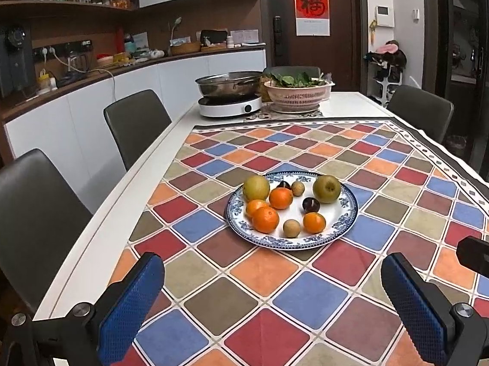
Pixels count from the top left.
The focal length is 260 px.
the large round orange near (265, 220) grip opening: 4cm
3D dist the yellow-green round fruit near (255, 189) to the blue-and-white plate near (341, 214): 15cm
